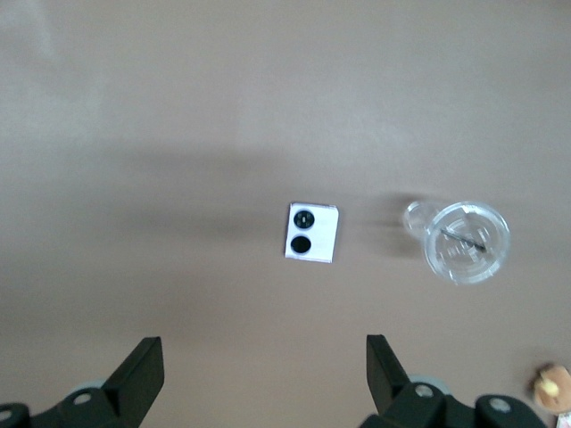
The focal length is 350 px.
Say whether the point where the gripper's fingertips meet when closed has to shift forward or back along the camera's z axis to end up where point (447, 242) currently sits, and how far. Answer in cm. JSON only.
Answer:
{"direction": "forward", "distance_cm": 23.8}

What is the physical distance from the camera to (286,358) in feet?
1.913

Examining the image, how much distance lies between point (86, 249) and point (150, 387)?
494 millimetres

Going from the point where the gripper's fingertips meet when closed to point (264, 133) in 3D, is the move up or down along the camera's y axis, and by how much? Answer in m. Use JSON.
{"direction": "up", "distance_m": 0.181}

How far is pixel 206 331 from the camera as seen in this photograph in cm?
57.6

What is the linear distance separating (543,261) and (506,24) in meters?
0.357

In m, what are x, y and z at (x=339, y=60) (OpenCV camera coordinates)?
(0.073, -0.219, 0.484)

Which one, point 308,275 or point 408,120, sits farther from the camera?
point 308,275

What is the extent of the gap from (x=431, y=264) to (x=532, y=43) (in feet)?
1.138

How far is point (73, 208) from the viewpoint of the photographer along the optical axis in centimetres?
53.8

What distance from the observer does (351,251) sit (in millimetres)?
542

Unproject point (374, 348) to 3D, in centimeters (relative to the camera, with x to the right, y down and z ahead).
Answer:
(3.4, 5.3, 13.7)

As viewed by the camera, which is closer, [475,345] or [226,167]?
[226,167]

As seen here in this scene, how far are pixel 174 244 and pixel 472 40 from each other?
0.528 metres

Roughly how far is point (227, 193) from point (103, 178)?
0.193 meters

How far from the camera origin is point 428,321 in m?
0.563

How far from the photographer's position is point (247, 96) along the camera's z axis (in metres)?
0.498

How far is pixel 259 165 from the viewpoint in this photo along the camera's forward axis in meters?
0.518

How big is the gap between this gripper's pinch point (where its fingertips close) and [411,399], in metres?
0.079

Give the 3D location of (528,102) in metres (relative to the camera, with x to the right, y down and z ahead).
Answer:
(0.344, -0.162, 0.489)

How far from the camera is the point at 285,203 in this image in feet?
1.735

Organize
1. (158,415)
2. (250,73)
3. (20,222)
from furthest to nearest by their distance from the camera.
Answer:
(158,415)
(20,222)
(250,73)

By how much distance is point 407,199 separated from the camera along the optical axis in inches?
20.56

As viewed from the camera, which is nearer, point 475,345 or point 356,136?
point 356,136

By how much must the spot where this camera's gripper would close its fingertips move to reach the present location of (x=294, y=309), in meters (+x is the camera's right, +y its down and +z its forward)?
(0.022, 0.095, 0.401)

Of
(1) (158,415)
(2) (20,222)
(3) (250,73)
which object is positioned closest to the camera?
(3) (250,73)

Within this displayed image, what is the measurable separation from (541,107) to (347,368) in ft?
1.640
